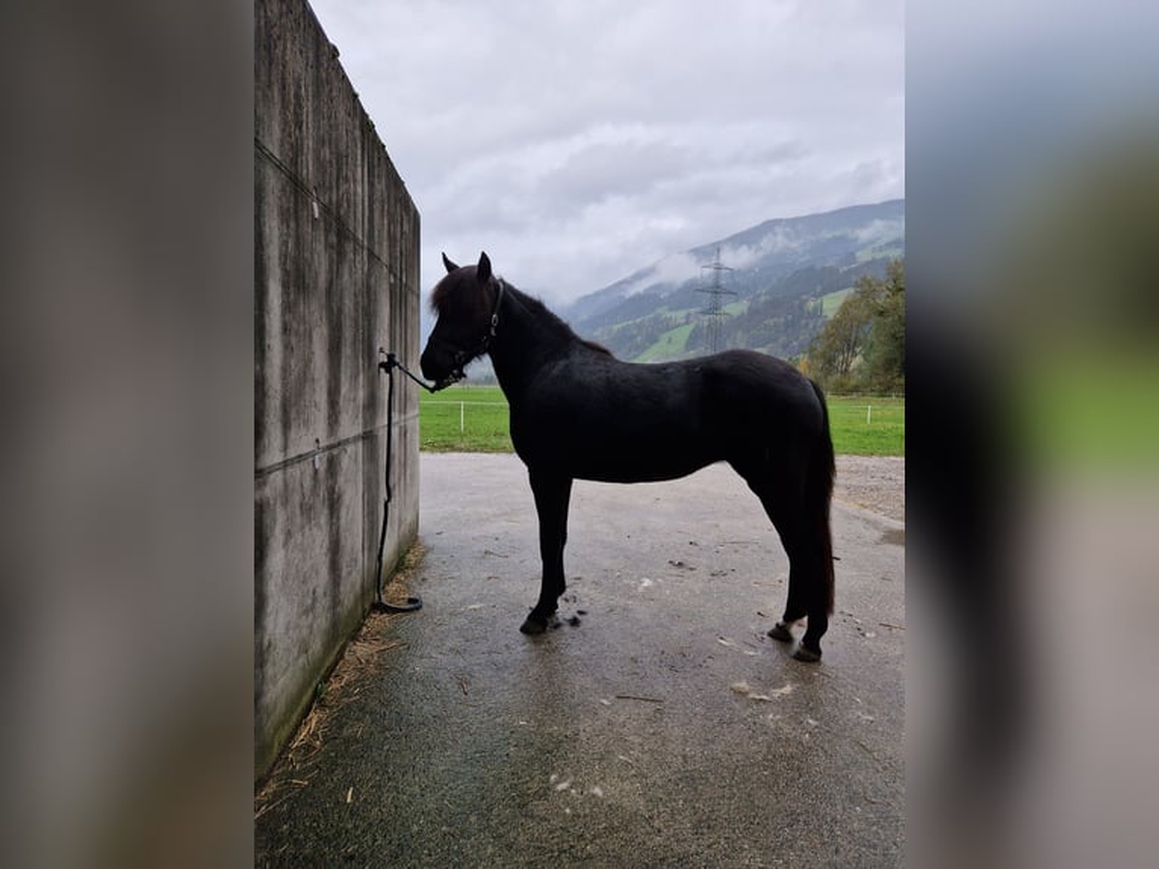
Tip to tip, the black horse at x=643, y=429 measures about 235 cm.
